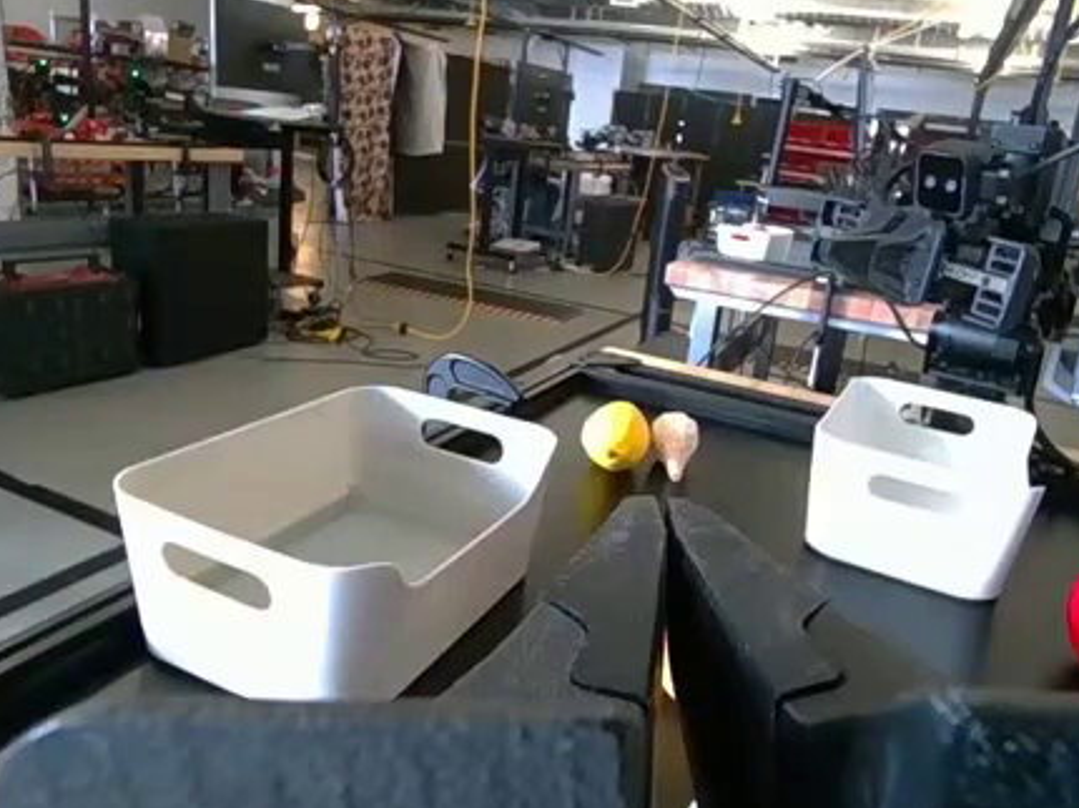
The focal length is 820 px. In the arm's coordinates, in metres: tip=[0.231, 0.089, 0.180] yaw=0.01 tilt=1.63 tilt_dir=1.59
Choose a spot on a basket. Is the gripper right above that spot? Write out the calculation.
Basket: at (922, 495)
Where the gripper would land: below the picture
Error right in the picture ~ 0.201 m
Error up in the picture ~ 0.357 m
Picture right, in the arm's axes = (cos(yaw), sin(yaw)) = (cos(0.01), sin(0.01)) = (1.000, 0.010)
Picture up, in the arm's axes = (-sin(yaw), cos(yaw)) = (-0.010, 1.000)
Move = error right * picture right + error up * picture up = 0.201 * (1.000, 0.010) + 0.357 * (-0.010, 1.000) = (0.197, 0.359) m
New position = tip + move = (0.231, 0.089) + (0.197, 0.359) = (0.428, 0.448) m
Length of the move = sqrt(0.197**2 + 0.359**2) = 0.409 m
Lined up (within 0.02 m)? 0.409 >= 0.02, so no
